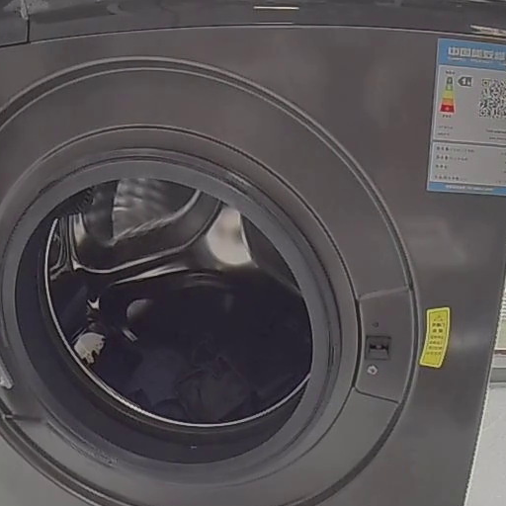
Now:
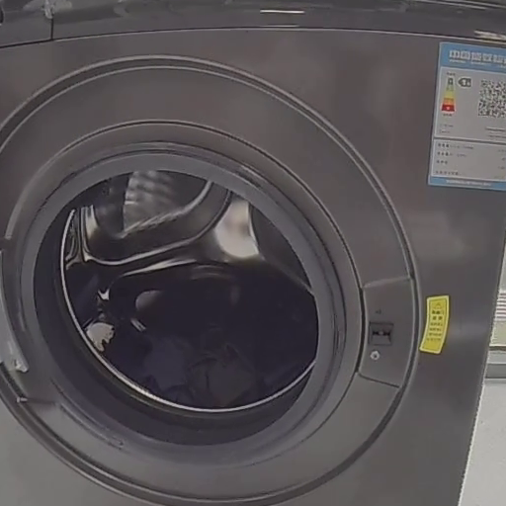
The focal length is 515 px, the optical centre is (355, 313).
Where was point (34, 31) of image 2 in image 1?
[11, 32]
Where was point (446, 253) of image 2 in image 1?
[446, 261]
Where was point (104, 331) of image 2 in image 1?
[94, 342]
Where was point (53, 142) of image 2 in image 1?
[33, 150]
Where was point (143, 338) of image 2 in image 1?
[134, 349]
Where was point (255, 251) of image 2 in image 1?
[248, 258]
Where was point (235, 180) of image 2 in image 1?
[222, 188]
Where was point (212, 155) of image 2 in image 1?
[198, 162]
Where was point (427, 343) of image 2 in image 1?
[427, 357]
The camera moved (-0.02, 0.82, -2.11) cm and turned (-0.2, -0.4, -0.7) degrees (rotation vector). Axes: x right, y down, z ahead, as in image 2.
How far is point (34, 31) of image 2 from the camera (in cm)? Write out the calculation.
Same point in image 1: (11, 32)
Lens distortion: too large to triangulate
Depth ≈ 34.1 cm
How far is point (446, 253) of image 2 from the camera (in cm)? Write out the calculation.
Same point in image 1: (446, 261)
Lens distortion: small
Without the rotation = (446, 261) rotated by (0.2, 0.4, 0.7) degrees = (450, 260)
Shift in y = 260 − 253 = 7 px, too small to triangulate
Depth ≈ 42.0 cm
